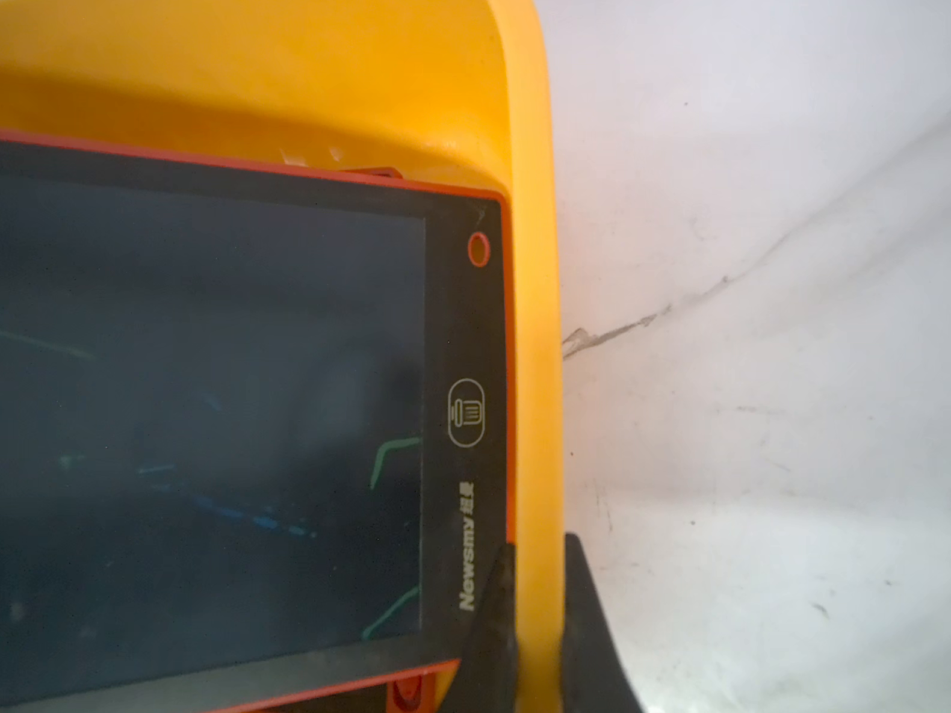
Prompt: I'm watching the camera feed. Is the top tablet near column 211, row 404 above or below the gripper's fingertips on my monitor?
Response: above

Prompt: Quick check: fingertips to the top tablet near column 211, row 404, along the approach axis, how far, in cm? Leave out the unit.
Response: 1.8

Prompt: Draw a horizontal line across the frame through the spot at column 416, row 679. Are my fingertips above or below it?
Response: above

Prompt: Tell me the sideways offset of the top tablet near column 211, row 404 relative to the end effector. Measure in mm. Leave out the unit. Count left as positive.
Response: 77

